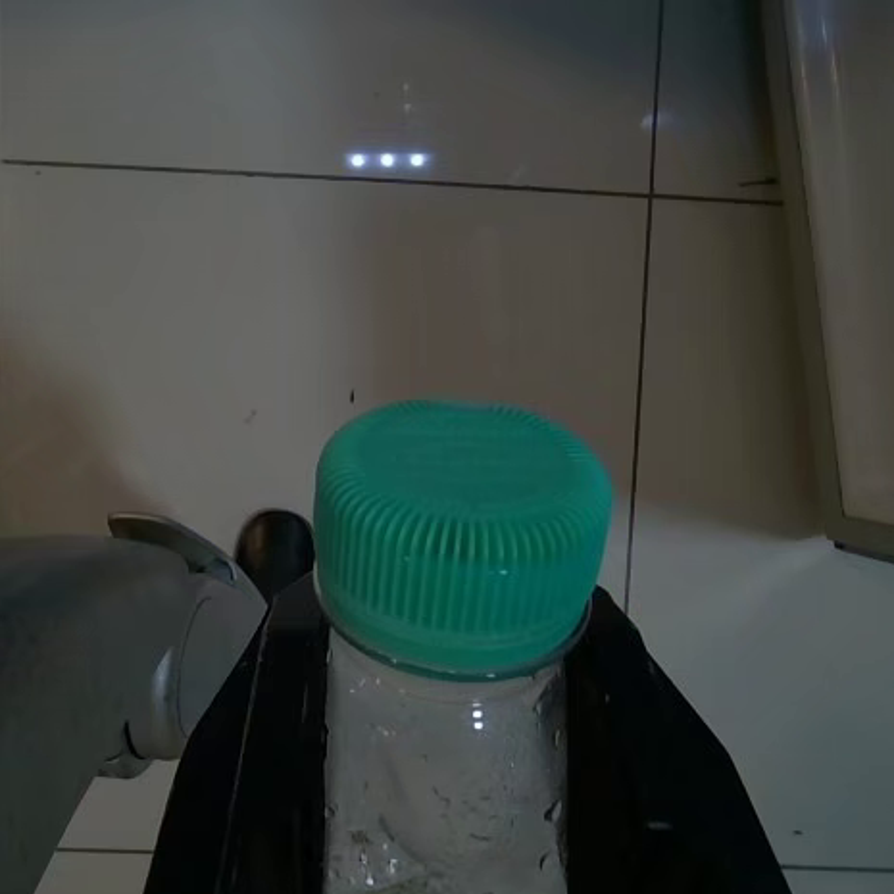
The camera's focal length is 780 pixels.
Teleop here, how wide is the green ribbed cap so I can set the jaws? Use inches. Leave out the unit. 1.1
